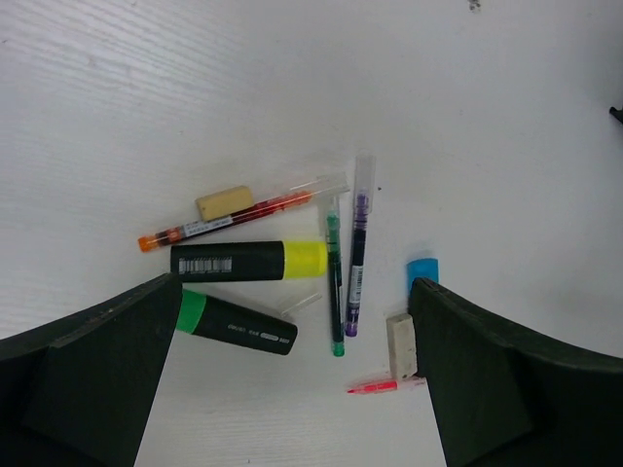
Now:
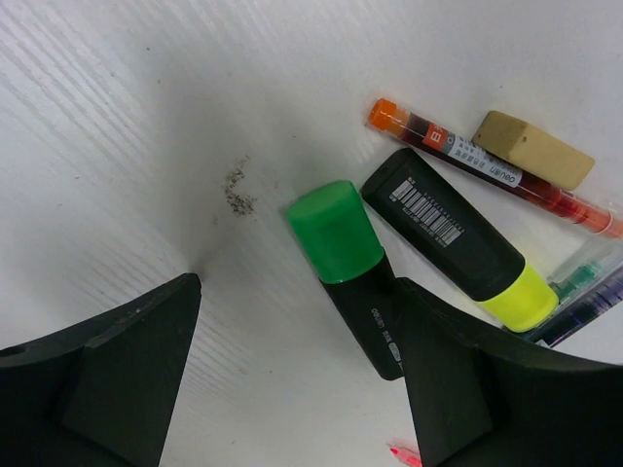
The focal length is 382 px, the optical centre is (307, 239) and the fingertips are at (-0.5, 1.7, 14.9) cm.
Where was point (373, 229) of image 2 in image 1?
[190, 291]
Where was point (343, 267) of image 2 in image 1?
[188, 320]
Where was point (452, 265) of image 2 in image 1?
[245, 274]
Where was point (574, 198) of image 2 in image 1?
[269, 201]
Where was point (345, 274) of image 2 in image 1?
[194, 322]
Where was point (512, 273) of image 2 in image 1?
[281, 251]
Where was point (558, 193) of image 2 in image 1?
[258, 207]
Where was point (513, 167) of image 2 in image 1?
[222, 217]
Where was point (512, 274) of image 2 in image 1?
[281, 252]
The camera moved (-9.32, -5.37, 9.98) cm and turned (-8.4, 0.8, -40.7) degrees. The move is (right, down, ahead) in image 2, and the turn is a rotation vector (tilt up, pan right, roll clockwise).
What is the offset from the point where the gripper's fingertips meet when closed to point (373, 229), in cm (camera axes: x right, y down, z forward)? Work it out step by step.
Same point in image 1: (190, 291)
Lens distortion: small
With the camera's turn undone = (190, 291) rotated by (8.4, -0.8, 40.7) degrees = (197, 148)
Parallax in x = 197 - 373 = -176 px
Pixels from centre = 197 - 307 = -110 px
Depth = (focal length * move right - pixels from centre * move ahead) / parallax = (382 * (-9.32) - (-110) * 9.98) / (-176) = (-3560.24 - (-1097.8)) / (-176) = -2462.44 / (-176) = 14.0 cm
Right of the camera = (x - centre x) * depth / focal length = (373 - 307) * 14.0 / 382 = 2.4 cm
Down from the camera = (y - centre y) * depth / focal length = (229 - 239) * 14.0 / 382 = -0.4 cm
Offset = (right, down, depth) - fingertips = (2.4, -0.4, 14.0) - (-0.5, 1.7, 14.9) = (2.9, -2.1, -0.9) cm
Is that point where the fingertips would close? no
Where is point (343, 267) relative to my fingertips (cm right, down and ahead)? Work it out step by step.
Same point in image 1: (188, 320)
Lens distortion: small
With the camera's turn undone = (188, 320) rotated by (8.4, -0.8, 40.7) degrees = (178, 169)
Parallax in x = 178 - 343 = -165 px
Pixels from centre = 178 - 307 = -129 px
Depth = (focal length * move right - pixels from centre * move ahead) / parallax = (382 * (-9.32) - (-129) * 9.98) / (-165) = (-3560.24 - (-1287.42)) / (-165) = -2272.82 / (-165) = 13.8 cm
Right of the camera = (x - centre x) * depth / focal length = (343 - 307) * 13.8 / 382 = 1.3 cm
Down from the camera = (y - centre y) * depth / focal length = (267 - 239) * 13.8 / 382 = 1.0 cm
Offset = (right, down, depth) - fingertips = (1.3, 1.0, 13.8) - (-0.5, 1.7, 14.9) = (1.8, -0.7, -1.1) cm
Is that point where the fingertips would close? maybe
